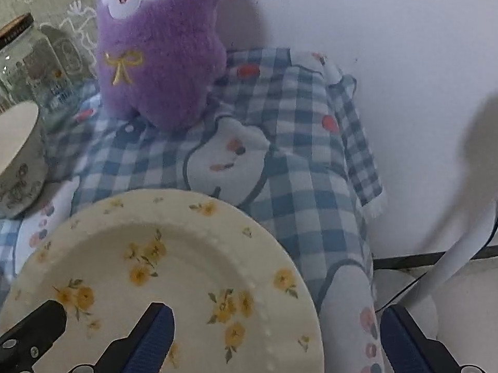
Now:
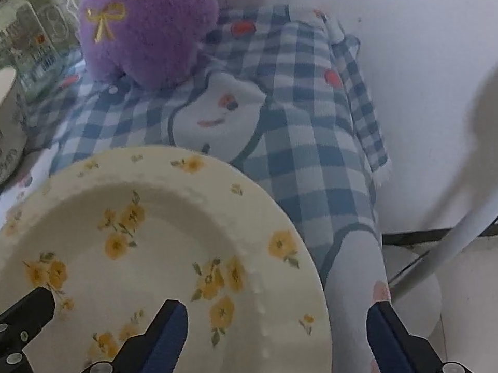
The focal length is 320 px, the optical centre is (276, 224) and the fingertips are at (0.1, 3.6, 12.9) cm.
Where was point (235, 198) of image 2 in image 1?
[245, 239]
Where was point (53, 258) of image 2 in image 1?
[81, 284]
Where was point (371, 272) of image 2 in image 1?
[359, 301]
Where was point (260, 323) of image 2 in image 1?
[266, 343]
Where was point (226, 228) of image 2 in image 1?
[237, 265]
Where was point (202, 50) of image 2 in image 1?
[211, 92]
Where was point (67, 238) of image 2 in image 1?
[94, 267]
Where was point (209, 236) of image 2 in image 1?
[222, 271]
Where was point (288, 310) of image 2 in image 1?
[289, 332]
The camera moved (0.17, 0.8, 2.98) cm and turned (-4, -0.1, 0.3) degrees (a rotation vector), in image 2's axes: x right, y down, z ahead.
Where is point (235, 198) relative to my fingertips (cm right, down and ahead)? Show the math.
Same point in image 1: (245, 239)
Lens distortion: small
Without the rotation = (245, 239) rotated by (4, 0.1, -0.3) degrees = (246, 217)
Shift in y = 217 - 198 = 19 px
Pixels from centre = 217 - 224 = -7 px
Depth = (focal length · move down - pixels from centre · move ahead) / shift = (320 · 0.8 - (-7) · 2.98) / 19 = (256 - (-20.86)) / 19 = 276.86 / 19 = 14.6 cm
Right of the camera = (x - centre x) · depth / focal length = (235 - 276) · 14.6 / 320 = -1.9 cm
Down from the camera = (y - centre y) · depth / focal length = (198 - 224) · 14.6 / 320 = -1.2 cm
From the fingertips = (right, down, depth) - fingertips = (-1.9, -1.2, 14.6) - (0.1, 3.6, 12.9) = (-2.0, -4.8, 1.7) cm
Would the fingertips close on that exact spot? no
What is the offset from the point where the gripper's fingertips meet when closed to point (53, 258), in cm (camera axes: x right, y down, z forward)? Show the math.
Same point in image 1: (81, 284)
Lens distortion: too large to triangulate
Depth by eye ≈ 15.2 cm
Right of the camera ≈ -13.0 cm
Down from the camera ≈ 2.0 cm
From the fingertips = (right, down, depth) - fingertips = (-13.0, 2.0, 15.2) - (0.1, 3.6, 12.9) = (-13.1, -1.6, 2.3) cm
Would the fingertips close on that exact spot? no
